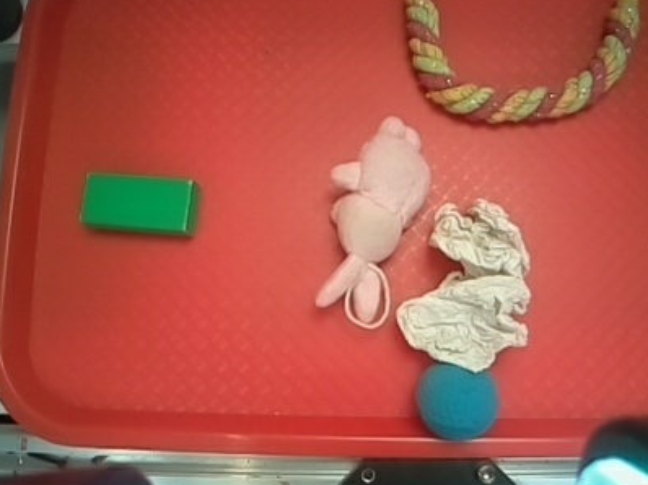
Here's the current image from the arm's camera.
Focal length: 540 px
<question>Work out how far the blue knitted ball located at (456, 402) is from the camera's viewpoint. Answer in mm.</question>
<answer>263 mm</answer>
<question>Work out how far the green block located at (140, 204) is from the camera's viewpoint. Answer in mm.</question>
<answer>284 mm</answer>
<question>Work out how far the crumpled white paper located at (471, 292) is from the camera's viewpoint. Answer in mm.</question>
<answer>263 mm</answer>
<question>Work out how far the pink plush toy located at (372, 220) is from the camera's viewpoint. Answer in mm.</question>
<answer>265 mm</answer>
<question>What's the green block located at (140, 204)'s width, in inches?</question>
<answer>1.2 in</answer>
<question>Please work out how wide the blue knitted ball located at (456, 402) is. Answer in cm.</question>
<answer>4.0 cm</answer>
